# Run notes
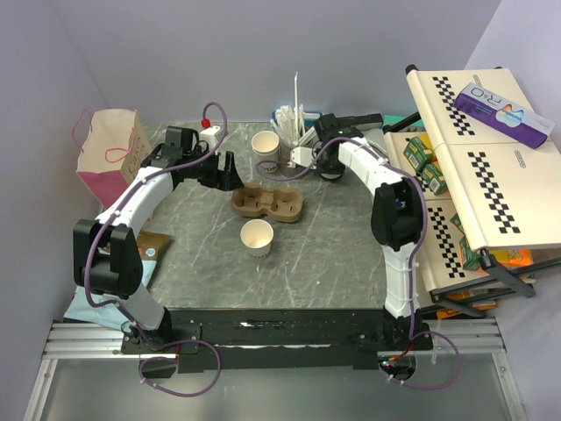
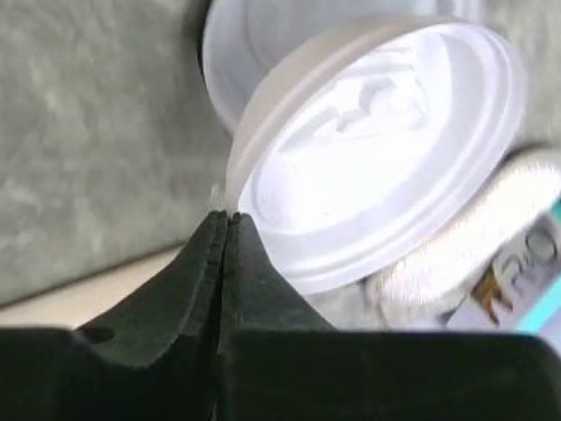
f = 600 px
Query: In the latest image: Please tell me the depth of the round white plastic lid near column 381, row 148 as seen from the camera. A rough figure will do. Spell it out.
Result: Seven inches
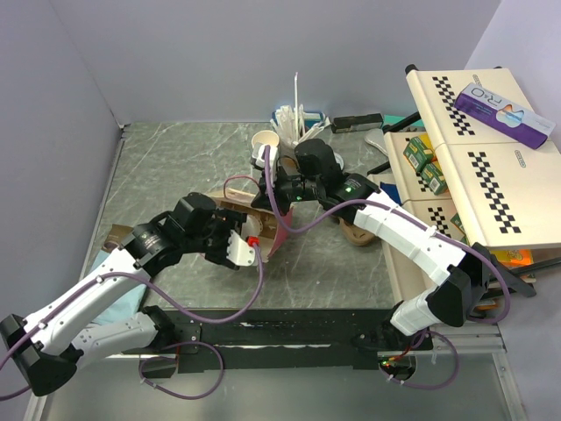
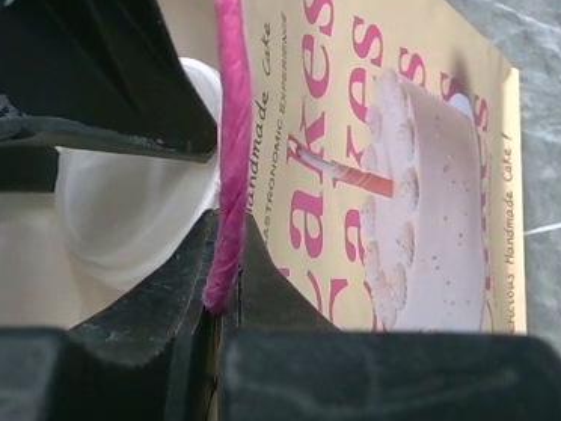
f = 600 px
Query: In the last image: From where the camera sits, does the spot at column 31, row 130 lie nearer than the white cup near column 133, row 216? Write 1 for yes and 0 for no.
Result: 1
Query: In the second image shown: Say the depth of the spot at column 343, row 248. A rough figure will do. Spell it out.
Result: Seven inches
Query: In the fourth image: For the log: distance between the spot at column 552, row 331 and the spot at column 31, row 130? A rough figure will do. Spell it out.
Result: Fifteen inches
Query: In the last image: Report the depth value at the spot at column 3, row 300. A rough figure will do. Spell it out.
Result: Nine inches
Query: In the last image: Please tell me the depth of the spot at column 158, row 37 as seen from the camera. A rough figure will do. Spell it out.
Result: Seven inches
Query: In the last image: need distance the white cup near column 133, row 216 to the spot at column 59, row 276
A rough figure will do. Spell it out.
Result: Two inches
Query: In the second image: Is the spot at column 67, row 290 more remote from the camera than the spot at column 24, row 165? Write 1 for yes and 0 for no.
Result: 1
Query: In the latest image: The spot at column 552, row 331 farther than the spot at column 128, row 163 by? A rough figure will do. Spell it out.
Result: Eight inches
